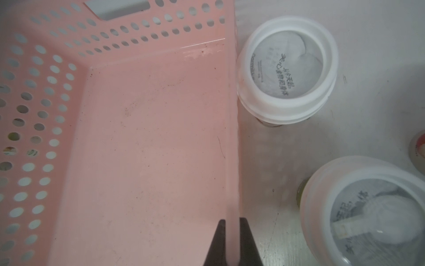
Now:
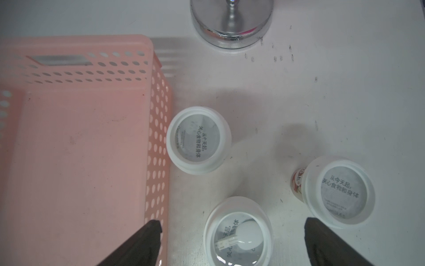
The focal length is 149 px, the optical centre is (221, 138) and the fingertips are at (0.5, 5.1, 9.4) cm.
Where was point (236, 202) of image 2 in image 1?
[357, 165]
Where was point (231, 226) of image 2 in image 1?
[353, 202]
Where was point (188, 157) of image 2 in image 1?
[272, 94]
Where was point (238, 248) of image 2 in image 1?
[370, 239]
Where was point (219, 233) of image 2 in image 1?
[334, 213]
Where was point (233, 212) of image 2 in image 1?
[359, 178]
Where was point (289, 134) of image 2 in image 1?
[401, 80]
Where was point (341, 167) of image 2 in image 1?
out of view
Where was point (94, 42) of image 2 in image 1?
out of view
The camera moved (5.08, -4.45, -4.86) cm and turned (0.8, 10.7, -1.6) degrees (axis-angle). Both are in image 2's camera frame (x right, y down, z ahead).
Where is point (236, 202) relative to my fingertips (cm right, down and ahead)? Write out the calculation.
In image 1: (357, 165)
Lens distortion: small
With the camera's turn undone = (357, 165) rotated by (-0.8, -10.7, 1.6) degrees = (313, 166)
Disparity in x = 313 - 236 = 77 px
Pixels from centre = 313 - 221 = 92 px
Depth = (focal length × move right - pixels from centre × move ahead) / disparity = (149 × 5.08 - 92 × (-4.86)) / 77 = (756.92 - (-447.12)) / 77 = 1204.04 / 77 = 15.6 cm
Right of the camera ≈ 1.5 cm
Down from the camera ≈ 6.3 cm
Offset = (right, down, depth) - fingertips = (1.5, 6.3, 15.6) - (0.5, 5.1, 9.4) = (1.0, 1.2, 6.2) cm
Would closing now pinch that exact spot? no
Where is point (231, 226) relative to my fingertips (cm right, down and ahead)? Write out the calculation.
In image 1: (353, 202)
Lens distortion: small
With the camera's turn undone = (353, 202) rotated by (-0.8, -10.7, 1.6) degrees = (309, 199)
Disparity in x = 309 - 231 = 78 px
Pixels from centre = 309 - 221 = 88 px
Depth = (focal length × move right - pixels from centre × move ahead) / disparity = (149 × 5.08 - 88 × (-4.86)) / 78 = (756.92 - (-427.68)) / 78 = 1184.6 / 78 = 15.2 cm
Right of the camera ≈ 1.0 cm
Down from the camera ≈ 8.4 cm
Offset = (right, down, depth) - fingertips = (1.0, 8.4, 15.2) - (0.5, 5.1, 9.4) = (0.5, 3.3, 5.8) cm
Would closing now pinch that exact spot? no
